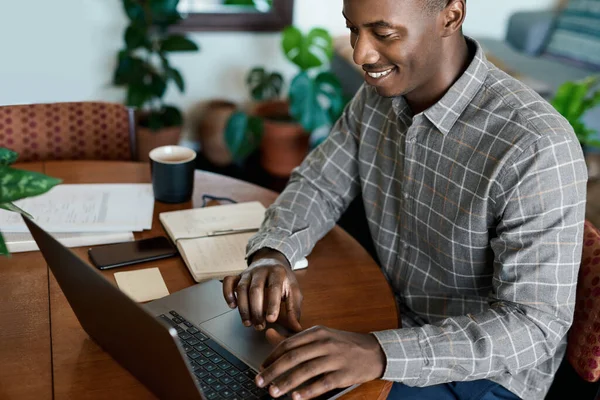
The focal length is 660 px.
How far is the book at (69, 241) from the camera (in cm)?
125.5
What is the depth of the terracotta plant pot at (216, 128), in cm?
347.9
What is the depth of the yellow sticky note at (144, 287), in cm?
113.2
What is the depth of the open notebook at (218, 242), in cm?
130.9
